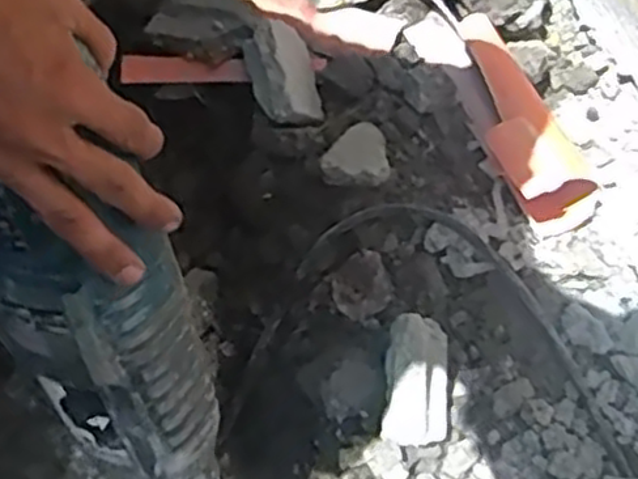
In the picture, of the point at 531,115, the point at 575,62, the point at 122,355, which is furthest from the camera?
the point at 575,62

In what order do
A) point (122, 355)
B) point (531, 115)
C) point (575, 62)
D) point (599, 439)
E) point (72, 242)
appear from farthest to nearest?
point (575, 62) > point (531, 115) > point (599, 439) > point (122, 355) > point (72, 242)

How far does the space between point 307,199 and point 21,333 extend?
31.2 centimetres

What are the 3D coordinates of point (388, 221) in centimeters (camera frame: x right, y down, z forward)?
(5.5, -1.4, 66.9)

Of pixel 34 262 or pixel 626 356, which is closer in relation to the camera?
pixel 34 262

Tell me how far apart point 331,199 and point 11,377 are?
32.7 centimetres

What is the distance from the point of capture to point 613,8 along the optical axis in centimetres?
68.6

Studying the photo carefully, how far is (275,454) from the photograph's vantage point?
0.68 meters

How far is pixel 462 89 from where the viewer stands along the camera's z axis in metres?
0.72

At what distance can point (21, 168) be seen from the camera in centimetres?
37.2

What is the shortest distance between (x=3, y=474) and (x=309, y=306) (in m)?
0.29

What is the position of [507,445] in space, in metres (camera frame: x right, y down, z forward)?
(0.130, 0.142, 0.575)

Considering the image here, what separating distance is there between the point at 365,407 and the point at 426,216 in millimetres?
154

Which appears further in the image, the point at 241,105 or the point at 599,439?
the point at 241,105

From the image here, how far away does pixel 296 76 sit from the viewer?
733 millimetres

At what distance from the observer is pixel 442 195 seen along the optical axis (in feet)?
2.21

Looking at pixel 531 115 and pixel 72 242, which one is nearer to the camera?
pixel 72 242

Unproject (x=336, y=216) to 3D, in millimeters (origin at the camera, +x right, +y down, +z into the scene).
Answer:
(15, -19, 690)

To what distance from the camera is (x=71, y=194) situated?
386 millimetres

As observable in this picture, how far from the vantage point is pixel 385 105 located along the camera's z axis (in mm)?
718

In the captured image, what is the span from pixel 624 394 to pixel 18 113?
43.3 centimetres

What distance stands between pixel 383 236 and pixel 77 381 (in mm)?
286

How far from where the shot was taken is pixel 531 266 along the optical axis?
0.63 meters
